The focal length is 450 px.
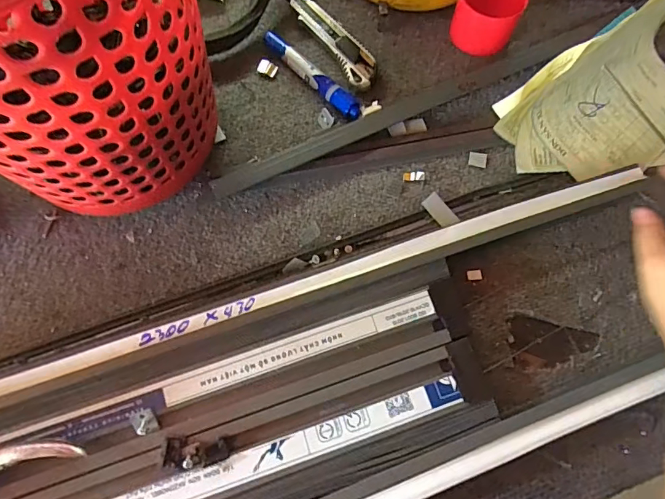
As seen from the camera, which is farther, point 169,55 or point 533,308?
point 533,308

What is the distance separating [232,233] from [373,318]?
0.488 ft

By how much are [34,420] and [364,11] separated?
1.597 feet

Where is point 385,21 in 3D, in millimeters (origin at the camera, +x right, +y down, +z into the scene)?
(56, -245, 483)

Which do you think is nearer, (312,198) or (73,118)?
(73,118)

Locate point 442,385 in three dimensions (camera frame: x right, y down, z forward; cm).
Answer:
(8.4, 10.5, 34.6)

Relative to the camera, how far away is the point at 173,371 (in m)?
0.348

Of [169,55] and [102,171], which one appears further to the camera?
[102,171]

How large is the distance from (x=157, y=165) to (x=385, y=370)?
0.787 feet

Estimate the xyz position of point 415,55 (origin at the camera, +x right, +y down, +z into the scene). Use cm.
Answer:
(8.8, -20.5, 47.4)

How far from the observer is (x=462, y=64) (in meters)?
0.467

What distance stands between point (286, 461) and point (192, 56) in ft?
0.978

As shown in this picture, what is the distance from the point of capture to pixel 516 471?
1.140ft

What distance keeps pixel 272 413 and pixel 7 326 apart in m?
0.237

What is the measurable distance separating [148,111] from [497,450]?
0.345 metres

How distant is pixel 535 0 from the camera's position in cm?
49.5

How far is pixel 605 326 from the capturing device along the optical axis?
1.256 ft

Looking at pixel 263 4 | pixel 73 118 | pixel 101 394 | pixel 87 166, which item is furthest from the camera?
pixel 263 4

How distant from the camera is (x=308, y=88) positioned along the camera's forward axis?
0.459 metres

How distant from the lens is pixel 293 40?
1.581 feet

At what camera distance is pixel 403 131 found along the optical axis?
43.9cm

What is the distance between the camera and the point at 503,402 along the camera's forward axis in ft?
1.189

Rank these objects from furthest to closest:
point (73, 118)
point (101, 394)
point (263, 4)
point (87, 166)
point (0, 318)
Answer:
point (263, 4)
point (0, 318)
point (101, 394)
point (87, 166)
point (73, 118)
